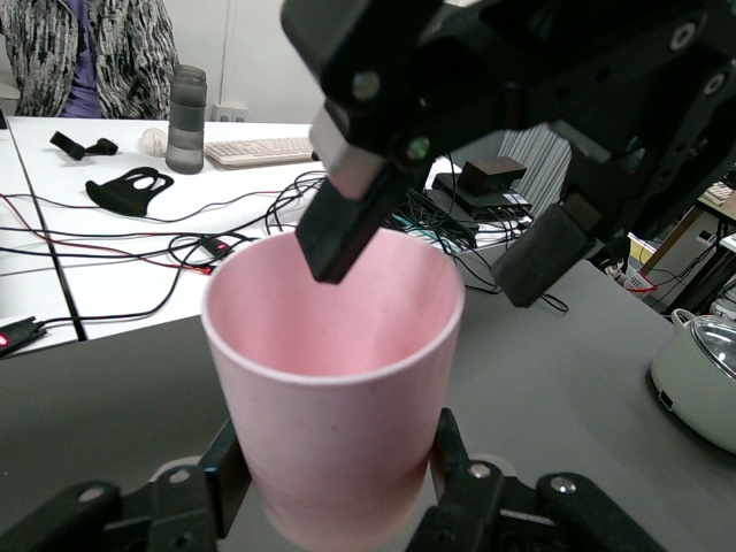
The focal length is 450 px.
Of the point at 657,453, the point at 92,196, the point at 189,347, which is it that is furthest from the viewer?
the point at 92,196

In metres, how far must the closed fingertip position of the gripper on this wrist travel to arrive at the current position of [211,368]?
0.497

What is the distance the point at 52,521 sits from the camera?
0.312ft

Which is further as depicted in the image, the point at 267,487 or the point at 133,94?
the point at 133,94

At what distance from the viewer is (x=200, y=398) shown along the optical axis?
571 millimetres

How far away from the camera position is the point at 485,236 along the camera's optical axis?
1.161 m

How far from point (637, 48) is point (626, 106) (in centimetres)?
3.3

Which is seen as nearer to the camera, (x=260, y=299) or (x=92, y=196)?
(x=260, y=299)

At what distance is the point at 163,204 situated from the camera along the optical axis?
0.874m

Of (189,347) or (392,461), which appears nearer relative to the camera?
(392,461)

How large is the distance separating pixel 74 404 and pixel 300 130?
1039 mm

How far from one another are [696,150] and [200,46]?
92.49 inches

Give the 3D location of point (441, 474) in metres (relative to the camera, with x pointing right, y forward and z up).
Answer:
(0.021, 0.133, -0.058)

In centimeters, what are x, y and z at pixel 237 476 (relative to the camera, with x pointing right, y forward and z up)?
(-4.2, 14.0, -6.2)

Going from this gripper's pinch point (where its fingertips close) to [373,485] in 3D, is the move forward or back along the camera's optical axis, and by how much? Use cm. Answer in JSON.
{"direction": "back", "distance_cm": 5.2}

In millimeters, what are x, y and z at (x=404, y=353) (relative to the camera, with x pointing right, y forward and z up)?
(11, 149, -24)

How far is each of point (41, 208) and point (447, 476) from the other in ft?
2.909

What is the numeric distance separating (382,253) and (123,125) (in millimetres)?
1161

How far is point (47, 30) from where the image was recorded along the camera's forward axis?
1.251m

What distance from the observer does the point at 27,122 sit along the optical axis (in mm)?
952

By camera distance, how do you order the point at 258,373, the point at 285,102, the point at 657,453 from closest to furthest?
the point at 258,373
the point at 657,453
the point at 285,102

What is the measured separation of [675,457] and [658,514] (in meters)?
0.147

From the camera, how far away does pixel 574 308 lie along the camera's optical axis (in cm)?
102.0

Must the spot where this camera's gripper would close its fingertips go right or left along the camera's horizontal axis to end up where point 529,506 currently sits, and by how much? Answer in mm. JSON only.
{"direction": "right", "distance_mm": 48}

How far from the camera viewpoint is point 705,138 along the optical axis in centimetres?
15.6

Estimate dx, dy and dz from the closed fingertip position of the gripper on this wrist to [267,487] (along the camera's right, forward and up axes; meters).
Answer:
(-0.018, -0.044, 0.007)

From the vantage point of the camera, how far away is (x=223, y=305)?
0.403ft
